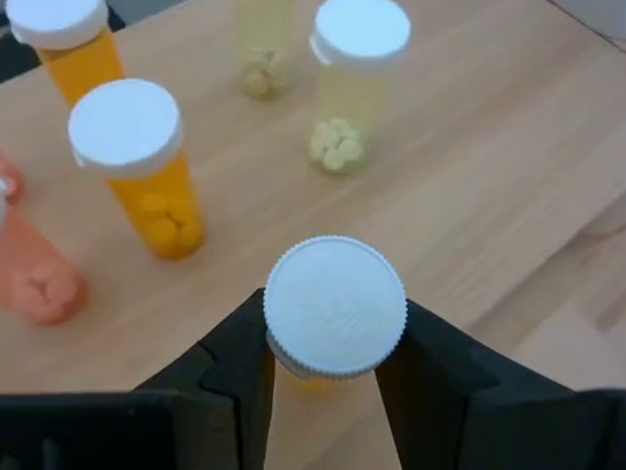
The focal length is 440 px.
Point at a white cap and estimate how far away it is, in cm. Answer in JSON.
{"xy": [334, 290], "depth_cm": 8.2}
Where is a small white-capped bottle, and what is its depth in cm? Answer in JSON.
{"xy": [271, 53], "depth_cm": 16.8}
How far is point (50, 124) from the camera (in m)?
0.179
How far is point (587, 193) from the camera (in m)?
0.170
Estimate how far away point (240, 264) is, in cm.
15.6
